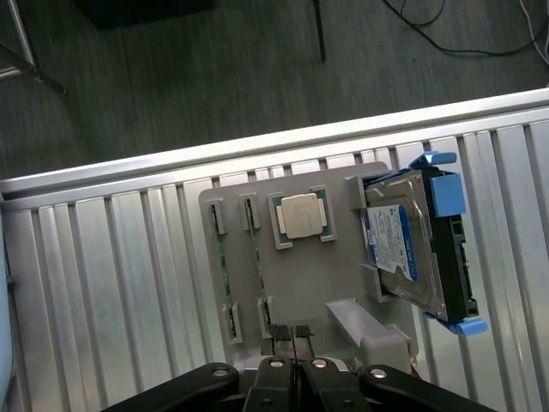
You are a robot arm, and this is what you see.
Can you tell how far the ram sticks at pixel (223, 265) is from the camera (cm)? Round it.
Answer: 35 cm
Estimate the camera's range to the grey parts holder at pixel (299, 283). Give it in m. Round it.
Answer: 0.36 m
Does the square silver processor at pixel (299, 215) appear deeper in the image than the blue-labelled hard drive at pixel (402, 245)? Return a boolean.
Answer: True
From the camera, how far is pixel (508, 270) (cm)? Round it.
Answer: 38 cm
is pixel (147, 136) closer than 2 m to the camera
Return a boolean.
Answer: True
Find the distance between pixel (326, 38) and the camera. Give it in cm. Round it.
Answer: 126 cm
